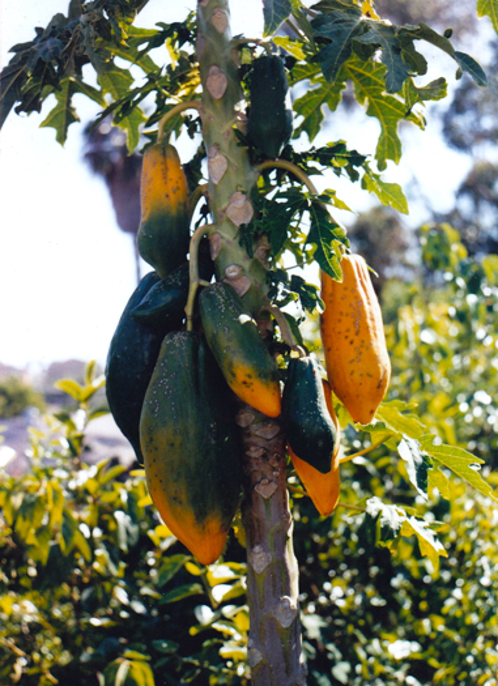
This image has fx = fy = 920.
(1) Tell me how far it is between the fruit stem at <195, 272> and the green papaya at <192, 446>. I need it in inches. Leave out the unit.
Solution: 9.5
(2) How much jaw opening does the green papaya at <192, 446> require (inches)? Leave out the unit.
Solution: 4.6
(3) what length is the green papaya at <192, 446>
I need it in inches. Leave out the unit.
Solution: 11.3
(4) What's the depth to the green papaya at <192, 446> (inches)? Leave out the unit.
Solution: 44.3
